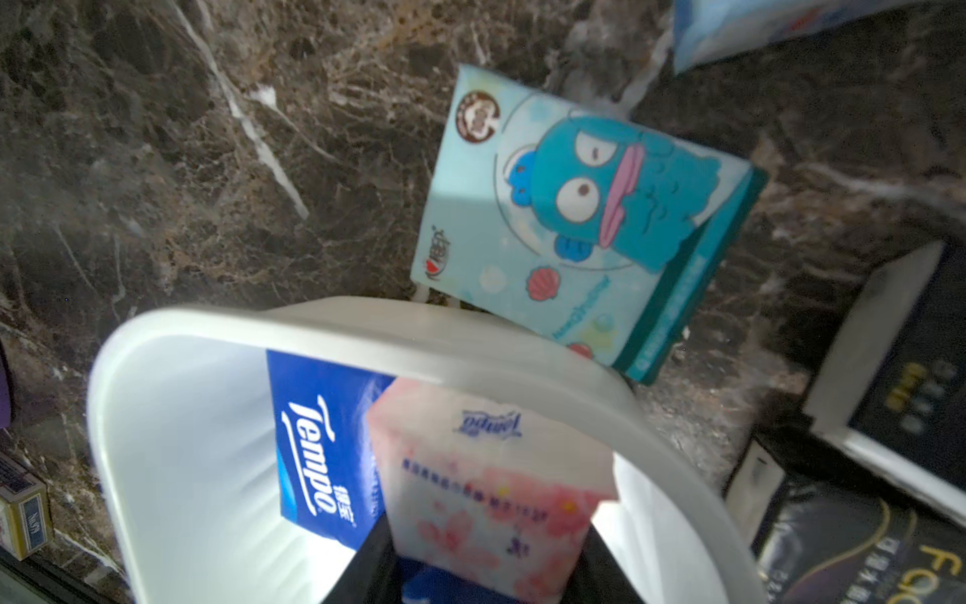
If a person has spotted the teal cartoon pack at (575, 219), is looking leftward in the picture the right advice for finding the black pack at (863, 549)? no
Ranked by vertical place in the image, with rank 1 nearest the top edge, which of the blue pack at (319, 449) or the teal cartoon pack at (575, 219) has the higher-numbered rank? the blue pack
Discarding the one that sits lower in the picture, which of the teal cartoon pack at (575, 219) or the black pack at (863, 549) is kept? the teal cartoon pack
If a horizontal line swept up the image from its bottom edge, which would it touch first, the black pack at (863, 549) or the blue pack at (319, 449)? the black pack
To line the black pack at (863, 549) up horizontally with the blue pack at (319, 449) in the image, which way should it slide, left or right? left
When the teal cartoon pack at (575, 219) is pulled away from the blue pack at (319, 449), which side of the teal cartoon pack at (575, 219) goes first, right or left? right
